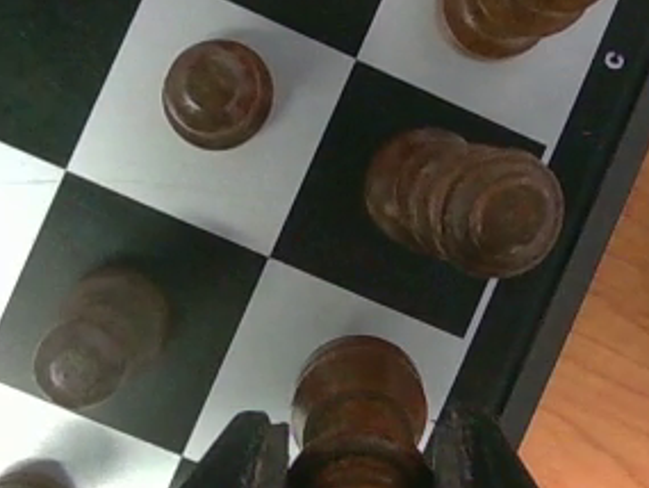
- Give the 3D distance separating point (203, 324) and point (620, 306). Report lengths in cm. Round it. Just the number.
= 7
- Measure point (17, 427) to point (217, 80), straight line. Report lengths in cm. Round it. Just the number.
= 6
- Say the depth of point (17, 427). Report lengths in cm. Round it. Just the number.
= 13
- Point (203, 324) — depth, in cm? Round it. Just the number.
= 13
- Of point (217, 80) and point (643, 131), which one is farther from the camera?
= point (643, 131)
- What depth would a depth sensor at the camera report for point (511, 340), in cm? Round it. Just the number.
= 14
